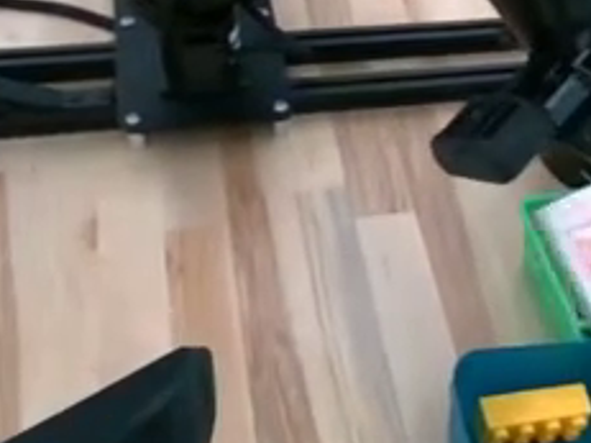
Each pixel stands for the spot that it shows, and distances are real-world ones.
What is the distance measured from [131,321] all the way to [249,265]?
0.084m

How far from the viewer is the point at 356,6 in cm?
72.3

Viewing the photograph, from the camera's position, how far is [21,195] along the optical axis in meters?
0.597

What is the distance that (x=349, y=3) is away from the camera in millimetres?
725

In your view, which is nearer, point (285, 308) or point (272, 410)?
point (272, 410)

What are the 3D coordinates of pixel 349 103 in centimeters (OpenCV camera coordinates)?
(4.4, -9.1, 65.0)

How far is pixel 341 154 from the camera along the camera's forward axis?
62.6 cm

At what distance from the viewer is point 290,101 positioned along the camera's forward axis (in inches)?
24.84

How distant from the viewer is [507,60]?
0.684m

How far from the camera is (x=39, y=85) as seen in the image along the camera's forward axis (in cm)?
61.8

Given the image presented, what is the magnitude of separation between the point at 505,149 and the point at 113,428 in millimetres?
288

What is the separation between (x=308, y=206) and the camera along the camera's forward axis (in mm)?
594

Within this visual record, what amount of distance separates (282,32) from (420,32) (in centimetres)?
11.5

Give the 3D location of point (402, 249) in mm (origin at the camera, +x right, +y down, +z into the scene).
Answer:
(76, 20, 573)

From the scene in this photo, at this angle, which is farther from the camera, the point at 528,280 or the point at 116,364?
the point at 528,280

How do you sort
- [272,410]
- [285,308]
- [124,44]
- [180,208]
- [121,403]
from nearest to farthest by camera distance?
[121,403] < [272,410] < [285,308] < [180,208] < [124,44]

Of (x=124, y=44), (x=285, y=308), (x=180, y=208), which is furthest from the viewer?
(x=124, y=44)

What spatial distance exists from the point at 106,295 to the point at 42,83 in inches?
7.95

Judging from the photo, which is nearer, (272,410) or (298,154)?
(272,410)

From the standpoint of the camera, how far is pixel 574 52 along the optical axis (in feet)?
1.167

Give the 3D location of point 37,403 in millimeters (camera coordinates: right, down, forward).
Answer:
(-149, 106, 502)

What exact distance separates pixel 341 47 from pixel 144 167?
187 mm

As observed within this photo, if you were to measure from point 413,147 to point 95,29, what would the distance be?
0.276 m
